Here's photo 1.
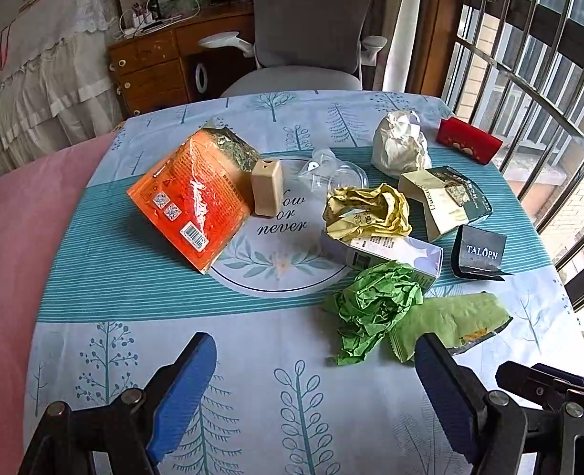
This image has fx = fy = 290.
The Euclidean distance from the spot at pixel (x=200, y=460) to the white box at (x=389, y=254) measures 23.8 cm.
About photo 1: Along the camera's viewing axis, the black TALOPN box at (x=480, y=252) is 25.5 cm out.
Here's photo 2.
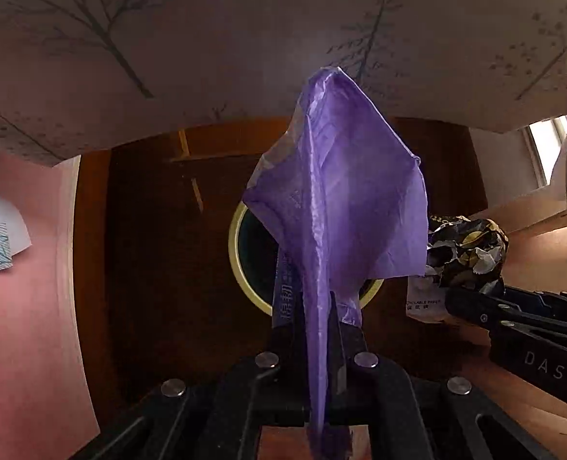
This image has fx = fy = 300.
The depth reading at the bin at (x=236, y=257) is 40.8 cm.
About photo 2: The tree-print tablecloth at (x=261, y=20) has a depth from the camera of 9.6 cm.
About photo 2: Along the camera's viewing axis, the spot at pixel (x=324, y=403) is 6.6 cm out.
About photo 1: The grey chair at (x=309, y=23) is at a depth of 89.2 cm.
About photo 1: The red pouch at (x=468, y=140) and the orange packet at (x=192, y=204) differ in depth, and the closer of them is the orange packet.
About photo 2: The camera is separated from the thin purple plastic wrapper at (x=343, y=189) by 10.5 cm.
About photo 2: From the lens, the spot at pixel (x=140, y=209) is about 65.9 cm away.
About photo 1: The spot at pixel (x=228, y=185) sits 30.0 cm from the camera.
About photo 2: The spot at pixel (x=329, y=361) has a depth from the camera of 7.6 cm.
